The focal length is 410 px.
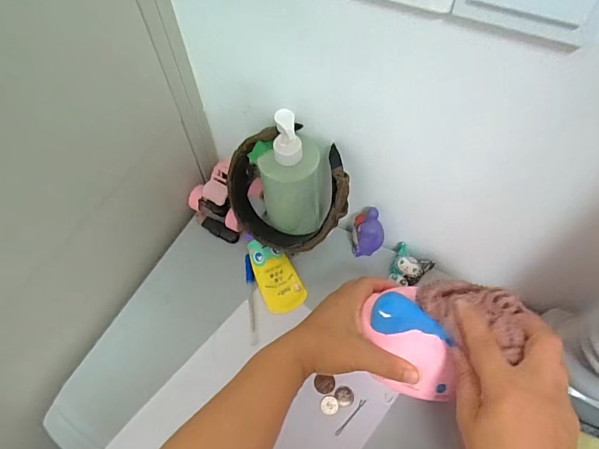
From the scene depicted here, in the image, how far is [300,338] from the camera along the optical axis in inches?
14.65

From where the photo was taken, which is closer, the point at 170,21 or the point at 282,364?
the point at 282,364

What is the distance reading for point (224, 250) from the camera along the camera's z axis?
0.546m

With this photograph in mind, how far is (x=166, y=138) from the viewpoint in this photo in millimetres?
476

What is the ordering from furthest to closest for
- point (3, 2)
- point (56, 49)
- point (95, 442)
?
1. point (95, 442)
2. point (56, 49)
3. point (3, 2)

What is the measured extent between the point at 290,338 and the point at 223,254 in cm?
20.3

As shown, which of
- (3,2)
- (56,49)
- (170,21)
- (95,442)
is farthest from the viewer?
(95,442)

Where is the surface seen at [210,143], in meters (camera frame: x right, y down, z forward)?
(-0.121, -0.111, 0.557)

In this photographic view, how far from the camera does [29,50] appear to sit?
0.321 metres

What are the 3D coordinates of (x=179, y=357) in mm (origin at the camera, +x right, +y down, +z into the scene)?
(-152, 167, 514)

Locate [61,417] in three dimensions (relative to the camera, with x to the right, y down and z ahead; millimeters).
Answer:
(-273, 222, 469)

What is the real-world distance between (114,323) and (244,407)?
0.273m

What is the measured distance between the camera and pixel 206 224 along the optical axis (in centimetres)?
56.7

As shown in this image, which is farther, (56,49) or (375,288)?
(375,288)

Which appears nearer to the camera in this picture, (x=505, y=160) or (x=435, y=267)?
(x=505, y=160)

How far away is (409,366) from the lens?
370 mm

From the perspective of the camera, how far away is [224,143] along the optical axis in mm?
588

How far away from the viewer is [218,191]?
1.751 feet

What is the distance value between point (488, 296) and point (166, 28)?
1.282 ft

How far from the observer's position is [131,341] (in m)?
0.510

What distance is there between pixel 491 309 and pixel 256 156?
0.902 ft

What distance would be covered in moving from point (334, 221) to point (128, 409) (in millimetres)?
333

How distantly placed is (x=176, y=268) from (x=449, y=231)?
35.3 centimetres
